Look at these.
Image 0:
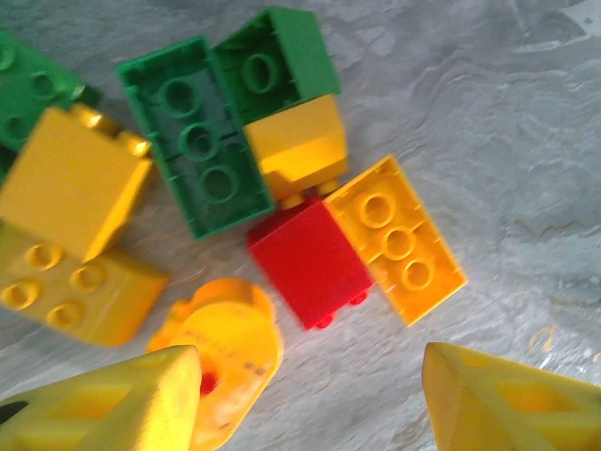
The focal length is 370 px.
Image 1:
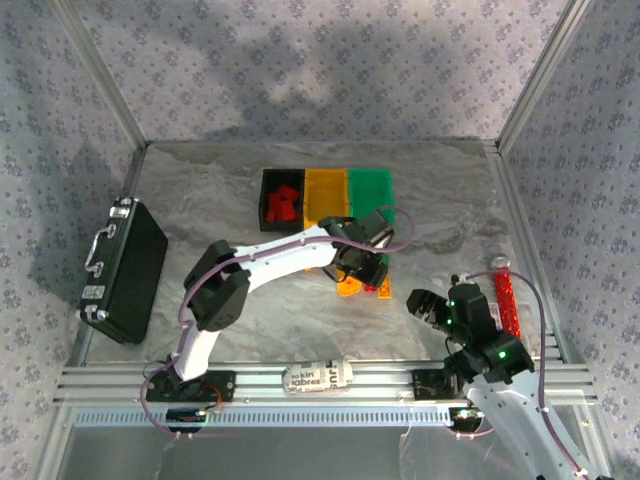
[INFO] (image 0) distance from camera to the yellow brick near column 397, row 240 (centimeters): 14.9
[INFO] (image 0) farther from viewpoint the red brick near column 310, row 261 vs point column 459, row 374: red brick near column 310, row 261
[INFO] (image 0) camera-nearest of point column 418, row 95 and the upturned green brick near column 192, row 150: upturned green brick near column 192, row 150
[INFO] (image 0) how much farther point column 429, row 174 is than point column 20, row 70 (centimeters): 5.0
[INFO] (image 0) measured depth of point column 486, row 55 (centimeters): 16.5
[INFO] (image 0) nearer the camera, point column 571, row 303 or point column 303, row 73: point column 303, row 73
